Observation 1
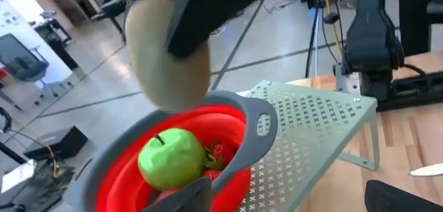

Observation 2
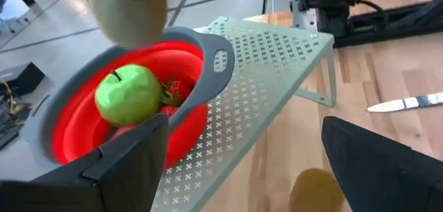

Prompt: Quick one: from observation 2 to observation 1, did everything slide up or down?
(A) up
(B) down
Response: B

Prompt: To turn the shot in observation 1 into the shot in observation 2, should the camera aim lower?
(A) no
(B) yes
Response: B

